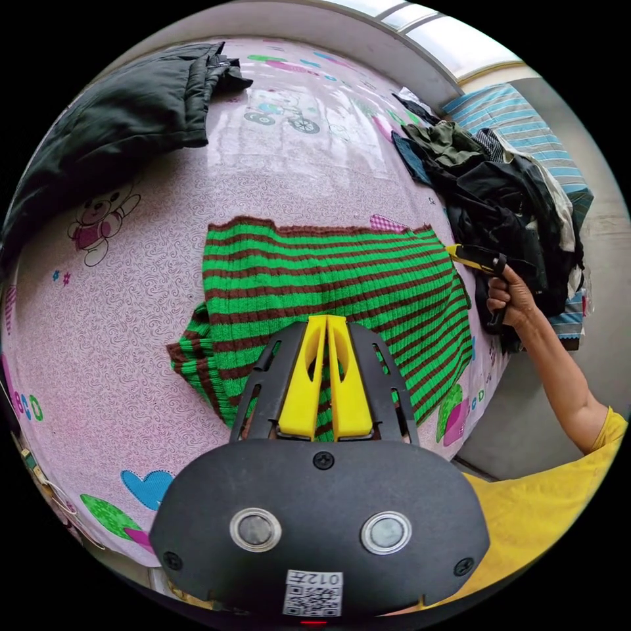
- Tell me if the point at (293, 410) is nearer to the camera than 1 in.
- no
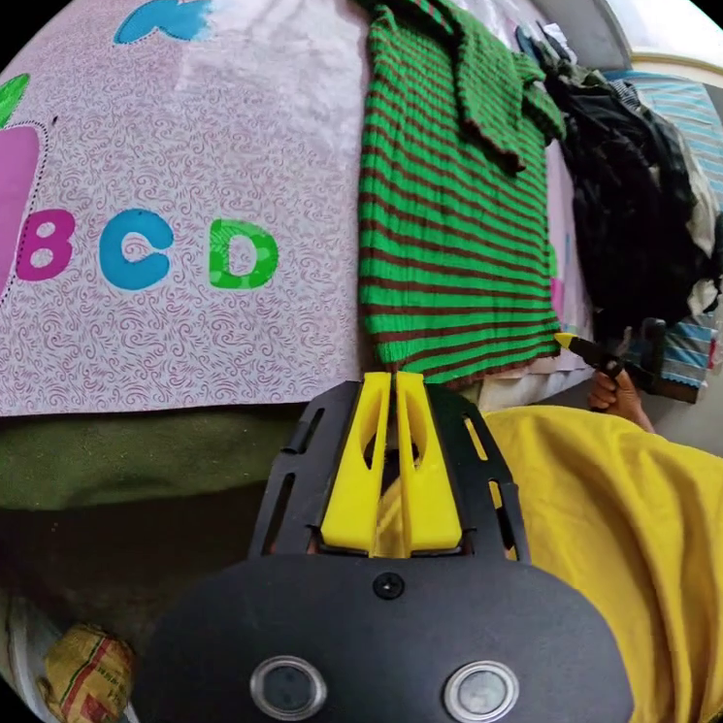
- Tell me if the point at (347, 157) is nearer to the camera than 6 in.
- no
